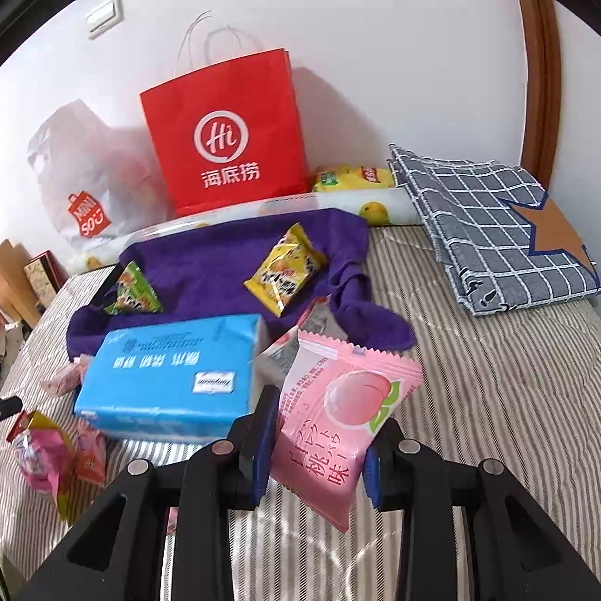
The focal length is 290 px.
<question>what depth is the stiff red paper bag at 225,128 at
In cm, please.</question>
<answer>Somewhere near 32.2 cm.</answer>
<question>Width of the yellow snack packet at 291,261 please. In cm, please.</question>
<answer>Maybe 4.8 cm.</answer>
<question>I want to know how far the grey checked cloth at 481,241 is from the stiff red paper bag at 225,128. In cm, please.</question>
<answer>My estimate is 37.3 cm.</answer>
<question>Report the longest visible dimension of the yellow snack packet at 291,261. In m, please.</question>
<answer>Best guess, 0.079 m.</answer>
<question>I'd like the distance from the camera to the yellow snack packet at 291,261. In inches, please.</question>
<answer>Depth: 10.8 in.</answer>
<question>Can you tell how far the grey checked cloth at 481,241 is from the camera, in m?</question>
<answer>Somewhere near 0.282 m.</answer>
